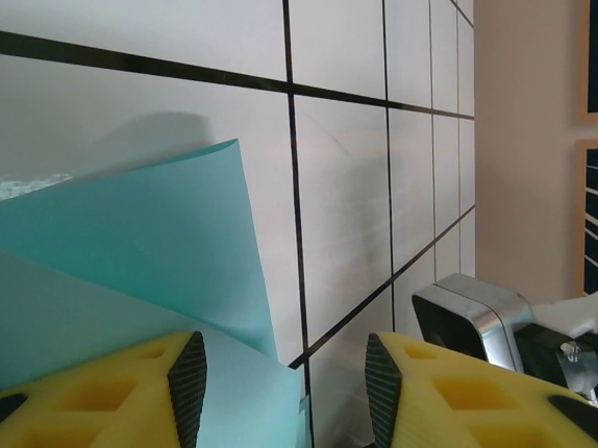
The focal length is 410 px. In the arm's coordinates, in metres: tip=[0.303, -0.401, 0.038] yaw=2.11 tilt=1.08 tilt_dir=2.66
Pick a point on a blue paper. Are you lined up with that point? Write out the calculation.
Blue paper: pixel (159, 233)
Spot straight below the gripper: (195, 330)
Offset right in the image: about -0.012 m
Offset up in the image: about 0.026 m
Image right, in the arm's axes = (cos(yaw), sin(yaw)) = (cos(2.11), sin(2.11)) = (-0.513, 0.858)
Image up, in the arm's axes = (-sin(yaw), cos(yaw)) = (-0.858, -0.513)
Move = offset right * image right + offset up * image up = -0.012 * (-0.513, 0.858) + 0.026 * (-0.858, -0.513) = (-0.016, -0.024) m
New position = tip + move = (0.303, -0.401) + (-0.016, -0.024) = (0.287, -0.425) m
Distance to move = sqrt((-0.016)^2 + (-0.024)^2) = 0.029 m
Lined up (within 0.02 m)? 0.029 >= 0.02, so no
